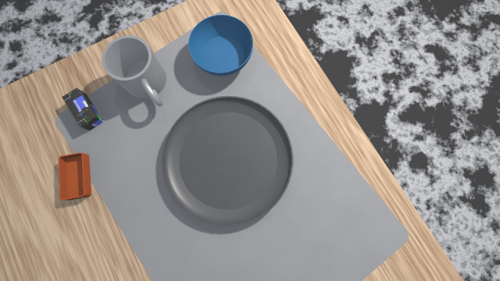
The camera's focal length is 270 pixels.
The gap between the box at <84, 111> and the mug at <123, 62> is 62 mm.
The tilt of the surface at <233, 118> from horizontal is 0°.
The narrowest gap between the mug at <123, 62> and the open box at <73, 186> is 123 mm.
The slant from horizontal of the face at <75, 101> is 0°.
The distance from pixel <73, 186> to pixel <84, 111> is 125 mm.
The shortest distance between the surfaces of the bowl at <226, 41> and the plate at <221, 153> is 33 mm.
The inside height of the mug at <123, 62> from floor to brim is 70 mm.
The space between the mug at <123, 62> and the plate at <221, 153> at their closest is 32 mm.
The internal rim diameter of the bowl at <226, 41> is 105 mm.
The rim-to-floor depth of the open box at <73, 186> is 17 mm.
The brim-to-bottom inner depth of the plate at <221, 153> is 15 mm.
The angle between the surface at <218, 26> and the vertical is 24°.
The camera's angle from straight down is 12°.
